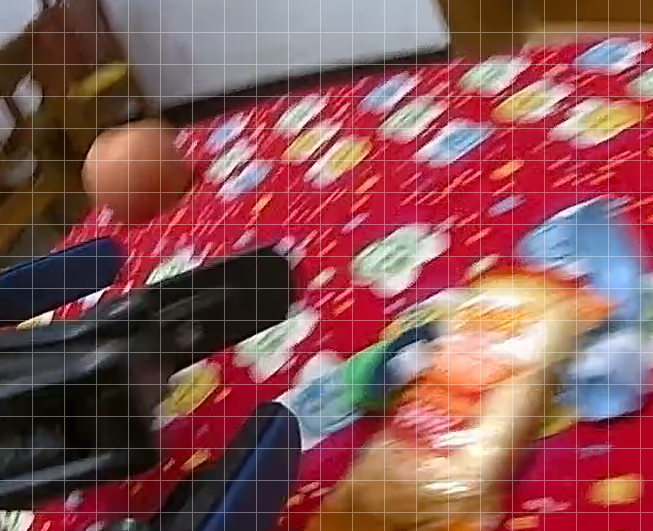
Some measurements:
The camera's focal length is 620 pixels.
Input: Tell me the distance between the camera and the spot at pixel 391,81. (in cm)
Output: 41.0
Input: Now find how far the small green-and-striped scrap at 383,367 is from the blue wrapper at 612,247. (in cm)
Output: 8.2
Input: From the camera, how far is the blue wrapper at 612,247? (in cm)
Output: 18.2
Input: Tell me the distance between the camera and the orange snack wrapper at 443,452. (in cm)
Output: 15.4
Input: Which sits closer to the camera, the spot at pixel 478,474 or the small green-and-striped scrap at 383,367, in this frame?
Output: spot at pixel 478,474
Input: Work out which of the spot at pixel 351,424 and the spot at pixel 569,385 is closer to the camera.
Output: spot at pixel 569,385
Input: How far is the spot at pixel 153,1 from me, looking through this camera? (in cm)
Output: 208.4
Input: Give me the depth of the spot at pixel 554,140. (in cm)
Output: 27.3
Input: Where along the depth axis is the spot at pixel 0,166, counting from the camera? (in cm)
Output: 140.7
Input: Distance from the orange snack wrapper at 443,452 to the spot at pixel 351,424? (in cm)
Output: 5.3
